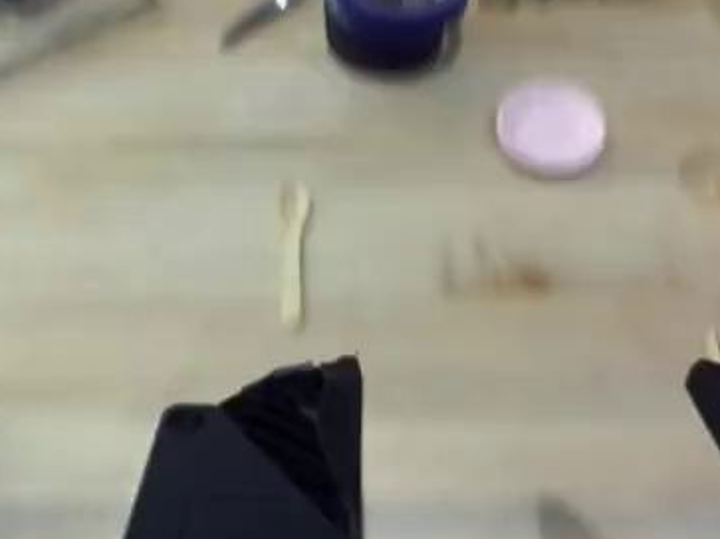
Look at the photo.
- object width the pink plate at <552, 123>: 8 cm.
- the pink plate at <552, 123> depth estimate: 53 cm.
